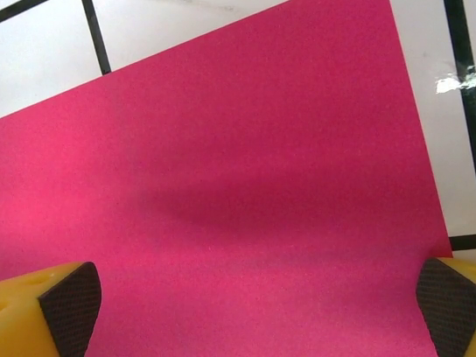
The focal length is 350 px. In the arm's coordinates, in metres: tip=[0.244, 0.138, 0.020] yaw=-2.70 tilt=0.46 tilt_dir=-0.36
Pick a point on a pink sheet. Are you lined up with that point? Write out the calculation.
Pink sheet: at (241, 181)
Going straight down, the gripper lands at: (272, 258)
Error right in the image ≈ -0.010 m
Error up in the image ≈ 0.023 m
Image right, in the arm's axes = (cos(yaw), sin(yaw)) = (cos(-2.70), sin(-2.70)) = (-0.904, -0.427)
Image up, in the arm's axes = (-sin(yaw), cos(yaw)) = (0.427, -0.904)
Move = error right * image right + error up * image up = -0.010 * (-0.904, -0.427) + 0.023 * (0.427, -0.904) = (0.019, -0.017) m
New position = tip + move = (0.244, 0.138) + (0.019, -0.017) = (0.263, 0.121) m
Distance to move = sqrt(0.019^2 + (-0.017)^2) = 0.025 m
Lined up (within 0.02 m)? 0.025 >= 0.02, so no
